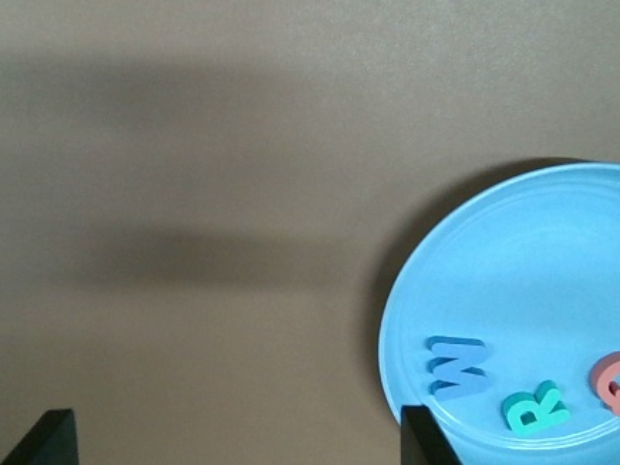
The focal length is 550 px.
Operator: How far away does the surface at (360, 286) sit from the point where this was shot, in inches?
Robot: ~12.3 inches.
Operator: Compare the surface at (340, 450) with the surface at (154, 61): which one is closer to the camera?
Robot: The surface at (154, 61).
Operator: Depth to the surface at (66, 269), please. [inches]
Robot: ~12.0 inches.
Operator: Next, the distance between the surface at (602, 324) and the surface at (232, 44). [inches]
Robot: ~10.0 inches.
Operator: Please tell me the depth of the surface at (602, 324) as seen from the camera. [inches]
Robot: ~12.5 inches.
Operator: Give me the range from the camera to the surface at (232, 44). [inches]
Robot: ~10.7 inches.
